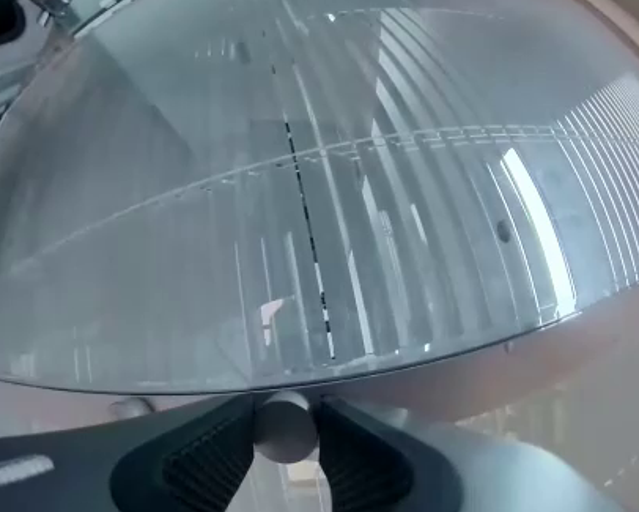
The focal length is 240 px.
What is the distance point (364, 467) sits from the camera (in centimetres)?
6.0

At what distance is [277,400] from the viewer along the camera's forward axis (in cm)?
8.9

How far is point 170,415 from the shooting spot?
0.06m

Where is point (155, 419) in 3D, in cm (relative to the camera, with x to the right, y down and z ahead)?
(-4.9, 4.9, 5.1)

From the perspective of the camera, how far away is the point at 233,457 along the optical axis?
0.07 m

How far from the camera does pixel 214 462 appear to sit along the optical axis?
0.197ft

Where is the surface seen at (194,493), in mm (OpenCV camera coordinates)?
(-39, 76, 48)

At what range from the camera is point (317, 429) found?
0.283ft

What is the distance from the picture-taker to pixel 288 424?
0.286 feet

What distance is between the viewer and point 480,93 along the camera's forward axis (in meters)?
0.23

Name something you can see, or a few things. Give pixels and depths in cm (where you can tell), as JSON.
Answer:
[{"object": "blinds", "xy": [422, 199]}, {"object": "small round grey knob", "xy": [284, 430], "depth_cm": 8.7}]
